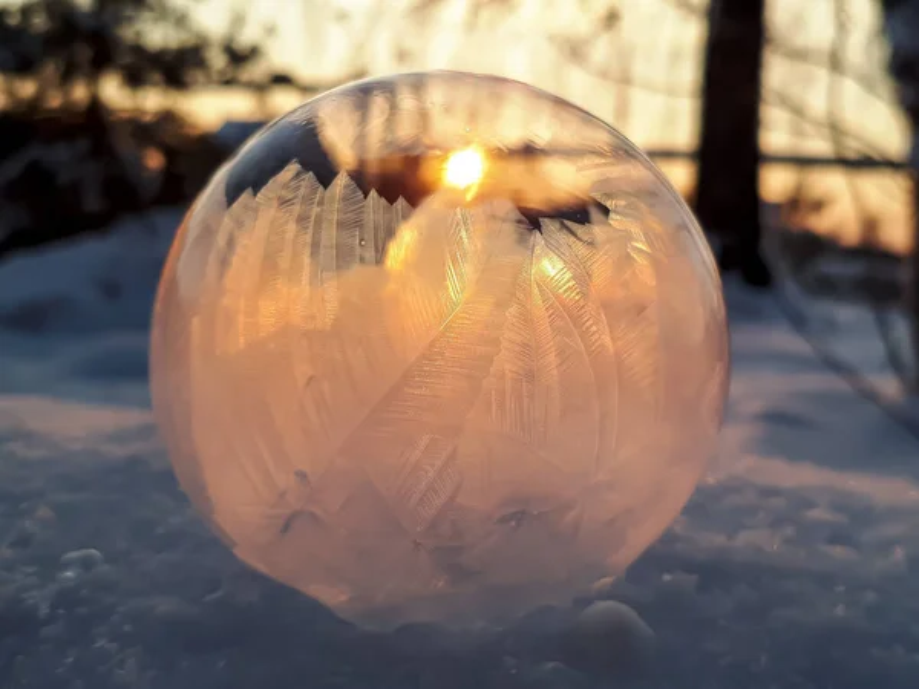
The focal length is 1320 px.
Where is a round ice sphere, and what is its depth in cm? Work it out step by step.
Pixel: (437, 348)
Opposite edges: (152, 348), (726, 352)
Size in the image = √((726 − 152)² + (352 − 348)²) = 574 px
True size ≈ 8.0 cm
Depth = focal length × true size / size in the image = 1320 × 8.0 / 574 = 18.4 cm
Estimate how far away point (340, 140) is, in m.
0.19
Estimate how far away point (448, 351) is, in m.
0.18
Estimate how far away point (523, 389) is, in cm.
17.9
